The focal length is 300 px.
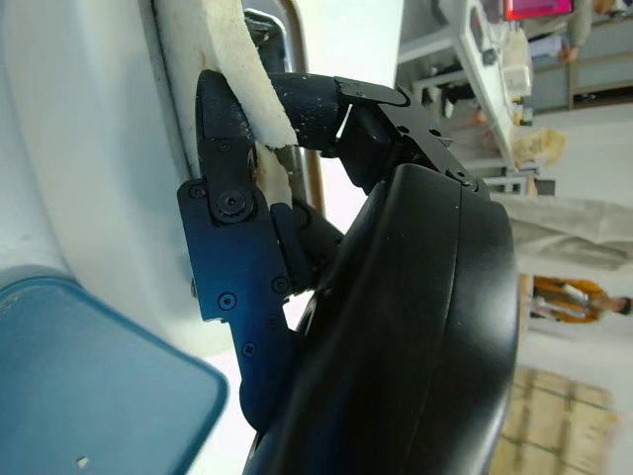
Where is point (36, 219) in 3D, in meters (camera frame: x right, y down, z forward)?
(-0.203, -0.010, 0.220)

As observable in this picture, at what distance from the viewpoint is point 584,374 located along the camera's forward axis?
2616 millimetres

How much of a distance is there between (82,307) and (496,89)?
1668 mm

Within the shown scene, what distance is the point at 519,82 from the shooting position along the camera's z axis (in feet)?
4.74

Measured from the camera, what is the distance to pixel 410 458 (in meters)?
0.05

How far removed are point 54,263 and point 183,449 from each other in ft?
0.75

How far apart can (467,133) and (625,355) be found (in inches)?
95.48

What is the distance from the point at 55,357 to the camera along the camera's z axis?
0.735 ft

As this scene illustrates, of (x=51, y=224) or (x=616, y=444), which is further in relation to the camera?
(x=616, y=444)

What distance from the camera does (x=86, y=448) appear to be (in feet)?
0.79

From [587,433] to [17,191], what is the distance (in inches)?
143.95

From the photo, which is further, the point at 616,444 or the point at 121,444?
the point at 616,444

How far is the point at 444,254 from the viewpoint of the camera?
62mm

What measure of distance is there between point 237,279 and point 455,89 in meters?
3.21

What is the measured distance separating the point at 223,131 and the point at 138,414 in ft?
0.99

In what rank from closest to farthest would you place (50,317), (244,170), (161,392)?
(244,170) → (50,317) → (161,392)

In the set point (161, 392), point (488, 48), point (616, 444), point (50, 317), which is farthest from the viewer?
point (616, 444)

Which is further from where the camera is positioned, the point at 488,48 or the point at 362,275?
the point at 488,48

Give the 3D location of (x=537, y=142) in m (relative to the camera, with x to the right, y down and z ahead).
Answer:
(1.534, -0.593, 1.950)

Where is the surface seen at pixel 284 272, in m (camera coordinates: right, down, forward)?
(-0.006, 0.010, 0.076)

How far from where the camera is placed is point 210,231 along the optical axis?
0.08m

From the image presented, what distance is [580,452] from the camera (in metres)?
2.27

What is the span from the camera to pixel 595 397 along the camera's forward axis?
2399 mm
